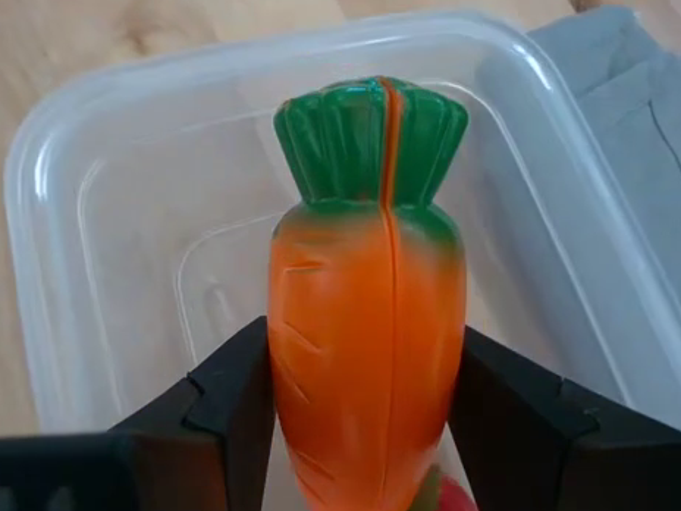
Question: Point to an orange carrot.
Answer: (366,345)

